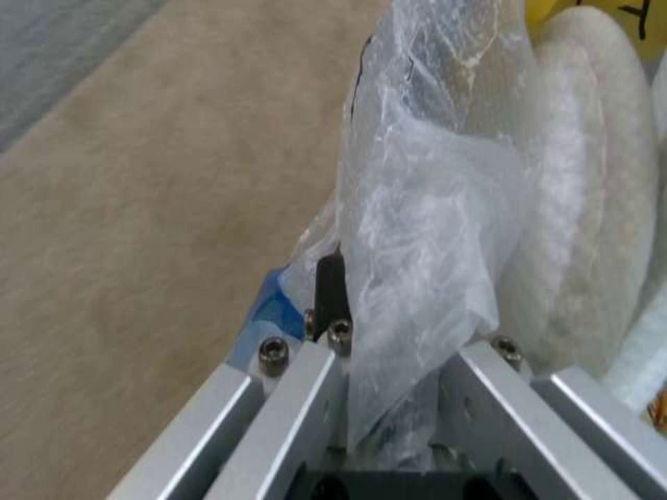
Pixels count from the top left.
1. Compute the norm of the vector from the point at (190, 357) to the point at (560, 147).
A) 86 mm
B) 42 mm
C) 177 mm
D) 363 mm
D
2. How long would a straight line from the point at (581, 197) to the point at (562, 60) be?
A) 78 mm
B) 140 mm
C) 250 mm
D) 44 mm
D
3. Which has more distance from the camera: the point at (28, 474) or the point at (560, 147)?
A) the point at (28, 474)
B) the point at (560, 147)
A
4. I'd like the distance from the camera to the point at (562, 60).
A) 450 mm
B) 136 mm
C) 247 mm
D) 819 mm
B
